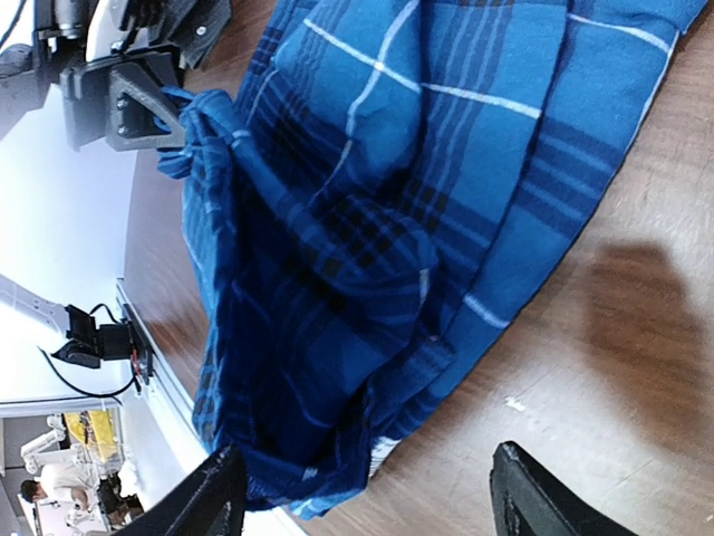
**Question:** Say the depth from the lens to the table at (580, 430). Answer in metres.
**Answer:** The table at (580, 430) sits about 0.121 m away.

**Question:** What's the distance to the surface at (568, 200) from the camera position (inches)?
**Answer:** The depth is 4.7 in.

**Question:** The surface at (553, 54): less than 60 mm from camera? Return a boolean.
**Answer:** false

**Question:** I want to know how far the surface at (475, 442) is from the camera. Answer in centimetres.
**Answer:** Roughly 15.2 cm from the viewpoint.

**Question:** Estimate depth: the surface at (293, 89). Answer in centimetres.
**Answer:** 19.5 cm from the camera.

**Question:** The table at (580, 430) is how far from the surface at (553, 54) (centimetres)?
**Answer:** I'd say 14.3 cm.

